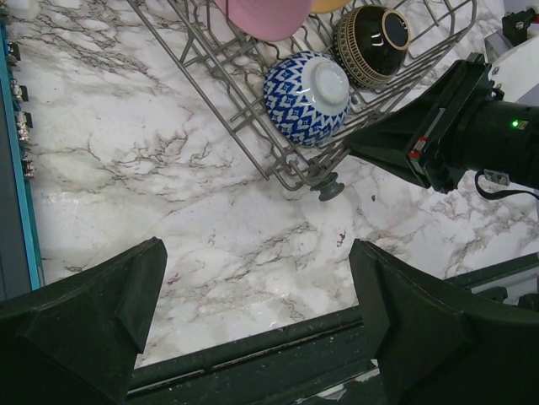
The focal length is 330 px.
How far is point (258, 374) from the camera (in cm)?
36.8
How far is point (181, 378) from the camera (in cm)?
33.2
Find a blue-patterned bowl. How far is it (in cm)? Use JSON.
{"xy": [306, 88], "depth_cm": 36.4}
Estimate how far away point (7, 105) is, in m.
0.25
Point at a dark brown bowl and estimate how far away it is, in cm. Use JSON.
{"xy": [371, 35], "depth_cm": 41.6}
